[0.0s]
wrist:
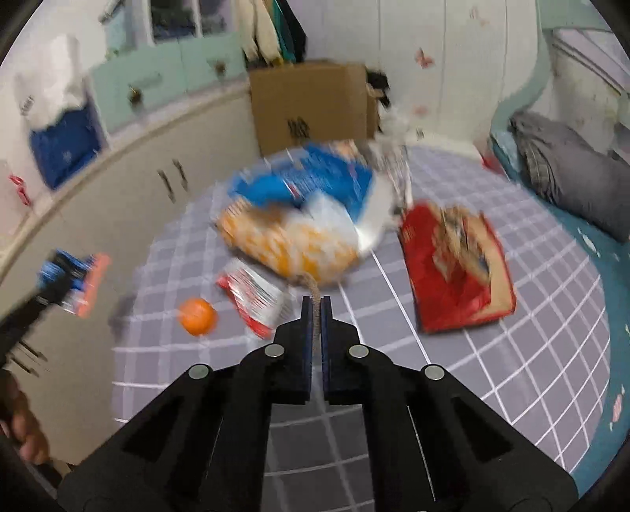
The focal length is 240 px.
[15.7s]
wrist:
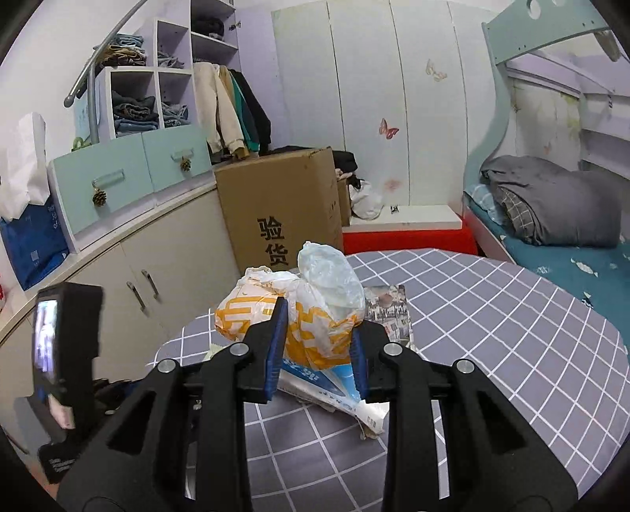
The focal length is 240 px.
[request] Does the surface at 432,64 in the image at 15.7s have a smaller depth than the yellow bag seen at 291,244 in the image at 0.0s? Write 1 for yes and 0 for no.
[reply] 0
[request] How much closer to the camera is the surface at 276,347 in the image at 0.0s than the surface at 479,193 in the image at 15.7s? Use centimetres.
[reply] 111.0 cm.
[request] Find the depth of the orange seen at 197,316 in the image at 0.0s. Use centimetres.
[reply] Approx. 16.5 cm.
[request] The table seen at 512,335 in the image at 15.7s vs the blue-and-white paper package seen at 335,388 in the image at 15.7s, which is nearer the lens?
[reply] The blue-and-white paper package.
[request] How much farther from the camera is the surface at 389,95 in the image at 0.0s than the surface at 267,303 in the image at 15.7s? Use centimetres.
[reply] 116.1 cm.
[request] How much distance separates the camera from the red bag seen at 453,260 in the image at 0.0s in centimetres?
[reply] Approx. 14.6 cm.
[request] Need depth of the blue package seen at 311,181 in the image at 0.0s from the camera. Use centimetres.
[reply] Approx. 19.2 cm.
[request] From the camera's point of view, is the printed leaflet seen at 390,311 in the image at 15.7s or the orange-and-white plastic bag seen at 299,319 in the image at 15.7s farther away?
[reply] The printed leaflet.
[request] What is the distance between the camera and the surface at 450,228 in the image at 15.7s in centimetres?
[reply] Approx. 117.6 cm.
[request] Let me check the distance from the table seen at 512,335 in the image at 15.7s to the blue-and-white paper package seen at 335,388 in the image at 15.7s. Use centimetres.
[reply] Approx. 19.5 cm.
